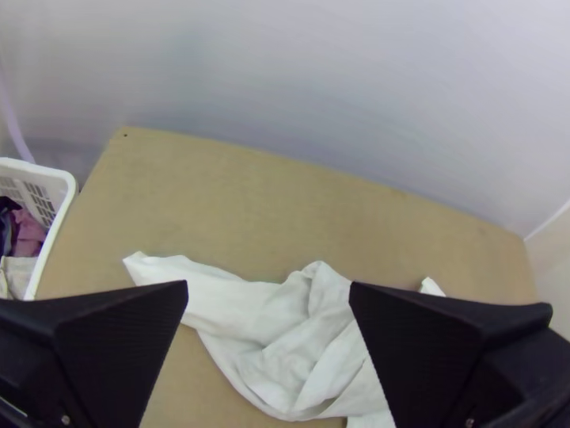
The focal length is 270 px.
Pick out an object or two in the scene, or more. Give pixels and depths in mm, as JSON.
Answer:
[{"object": "white plastic basket", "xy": [69, 190], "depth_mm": 357}]

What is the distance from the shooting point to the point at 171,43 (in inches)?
14.79

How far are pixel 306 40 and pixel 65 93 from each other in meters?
0.519

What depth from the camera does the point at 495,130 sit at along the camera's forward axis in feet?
1.587

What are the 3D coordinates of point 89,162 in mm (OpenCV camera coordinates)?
(-533, -146, 599)

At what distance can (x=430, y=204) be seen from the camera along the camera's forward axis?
0.587 meters

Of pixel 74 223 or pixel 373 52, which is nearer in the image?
pixel 74 223

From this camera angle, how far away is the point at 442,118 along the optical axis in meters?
0.491

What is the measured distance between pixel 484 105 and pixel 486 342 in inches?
24.23

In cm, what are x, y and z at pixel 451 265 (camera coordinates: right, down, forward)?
(36.0, 10.7, 50.2)

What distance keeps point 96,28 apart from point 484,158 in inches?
35.41

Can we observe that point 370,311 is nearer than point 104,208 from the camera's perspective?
Yes

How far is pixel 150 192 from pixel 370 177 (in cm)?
49.7

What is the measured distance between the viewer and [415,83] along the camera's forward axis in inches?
17.23

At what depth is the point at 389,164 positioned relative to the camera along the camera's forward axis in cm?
61.1

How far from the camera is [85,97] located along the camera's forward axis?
1.432ft

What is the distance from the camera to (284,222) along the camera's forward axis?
1.435 ft

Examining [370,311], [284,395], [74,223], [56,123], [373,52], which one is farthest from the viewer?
[56,123]
